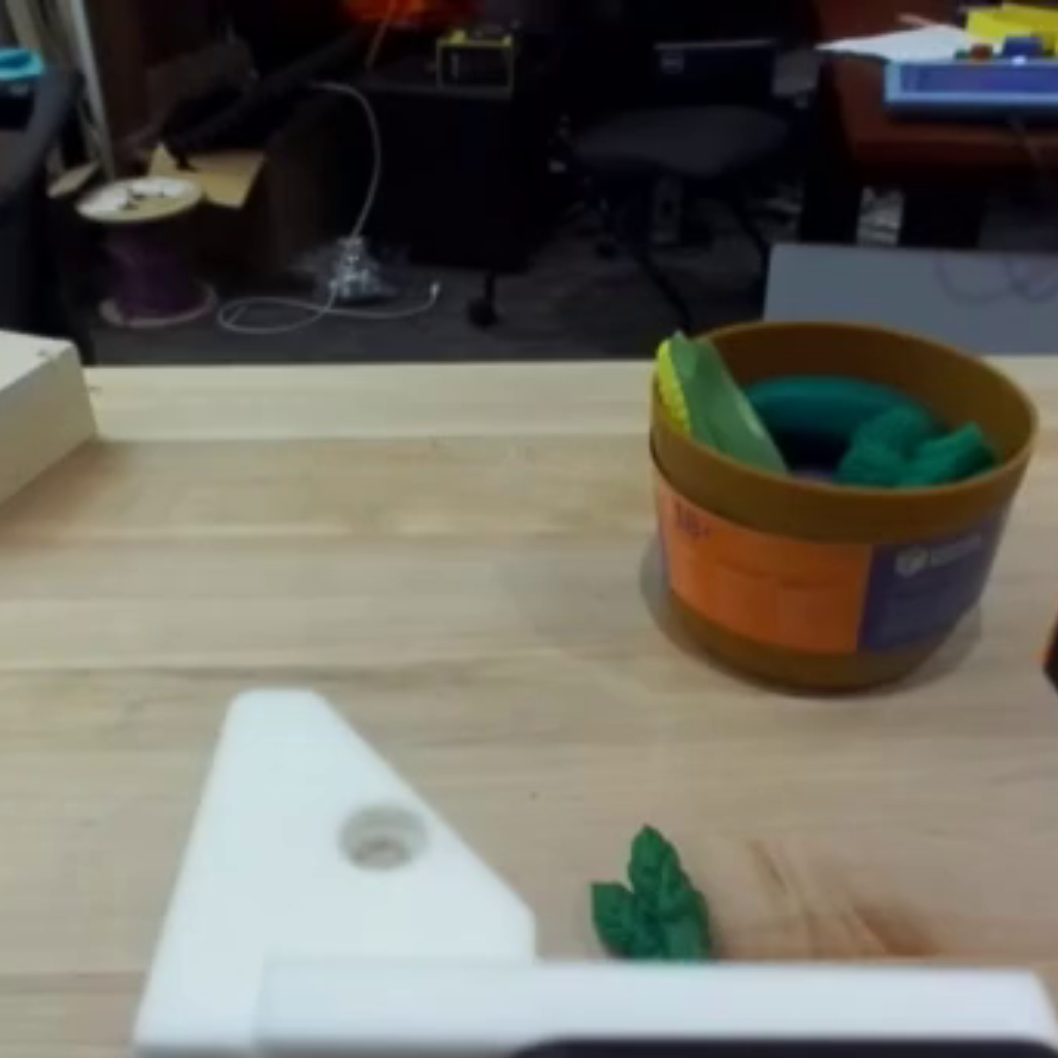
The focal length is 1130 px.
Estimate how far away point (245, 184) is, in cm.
292.1
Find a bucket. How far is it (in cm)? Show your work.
Pixel: (827, 573)
Opposite edges: (656, 498), (1005, 515)
Size in the image = √((1005 − 656)² + (515 − 498)²) = 349 px
Actual size ≈ 12.1 cm
Distance = focal length × actual size ÷ size in the image = 1130 × 12.1 ÷ 349 = 39.2 cm
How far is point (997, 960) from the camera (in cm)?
33.5
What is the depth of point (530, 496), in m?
0.55
